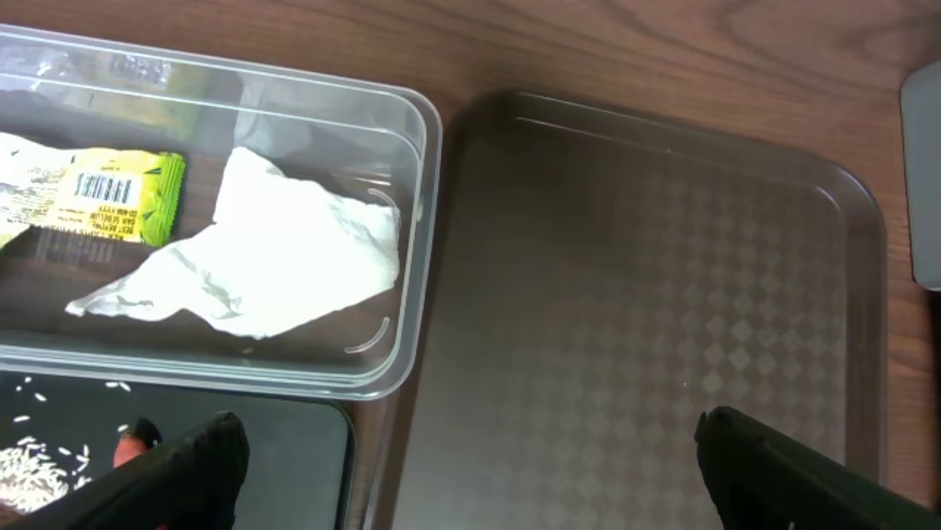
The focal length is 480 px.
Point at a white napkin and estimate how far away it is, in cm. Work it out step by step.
Location: (280, 252)
Edge pixels: (226, 332), (249, 151)
Size in pixels = sqrt((249 - 226)^2 + (332 - 151)^2) = 182 px
Physical size ≈ 10.3 cm
Distance from the camera = focal length * physical size / size in pixels = 480 * 10.3 / 182 = 27.2 cm
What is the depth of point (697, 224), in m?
0.317
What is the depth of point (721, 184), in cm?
32.3
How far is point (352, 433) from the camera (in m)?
0.267
